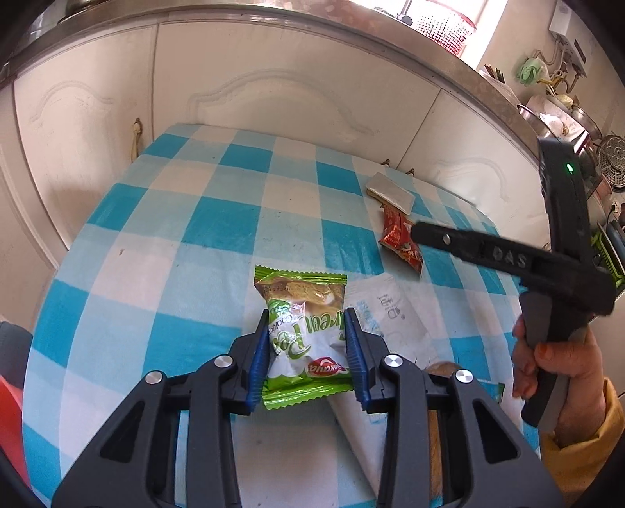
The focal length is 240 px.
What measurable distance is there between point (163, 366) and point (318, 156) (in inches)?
11.42

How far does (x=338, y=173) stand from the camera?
28.5cm

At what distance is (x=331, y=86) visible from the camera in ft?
0.84

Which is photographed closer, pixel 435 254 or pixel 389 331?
pixel 389 331

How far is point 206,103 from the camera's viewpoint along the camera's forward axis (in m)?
0.26

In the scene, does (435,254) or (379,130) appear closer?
(435,254)

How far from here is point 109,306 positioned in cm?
11.0

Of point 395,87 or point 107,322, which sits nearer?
point 107,322

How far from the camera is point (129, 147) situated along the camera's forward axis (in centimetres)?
28.3

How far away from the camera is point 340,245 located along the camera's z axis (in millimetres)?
204

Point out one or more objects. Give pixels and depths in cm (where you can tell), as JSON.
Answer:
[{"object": "white plastic bag", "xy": [391, 317], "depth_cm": 15.3}, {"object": "blue checked tablecloth", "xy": [219, 227], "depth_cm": 17.8}, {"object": "yellow sleeve", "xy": [584, 455]}, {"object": "red wrapper", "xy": [399, 238], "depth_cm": 20.8}]

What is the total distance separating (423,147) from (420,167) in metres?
0.04

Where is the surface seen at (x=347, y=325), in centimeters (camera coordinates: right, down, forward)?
(1.8, 3.2, 10.5)

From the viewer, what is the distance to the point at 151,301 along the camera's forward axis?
12.5cm

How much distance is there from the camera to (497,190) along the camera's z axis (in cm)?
39.1

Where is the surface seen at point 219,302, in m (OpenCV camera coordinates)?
(-0.056, 0.029, 0.141)

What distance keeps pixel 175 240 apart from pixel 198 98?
0.751 feet

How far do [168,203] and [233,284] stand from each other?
99 mm
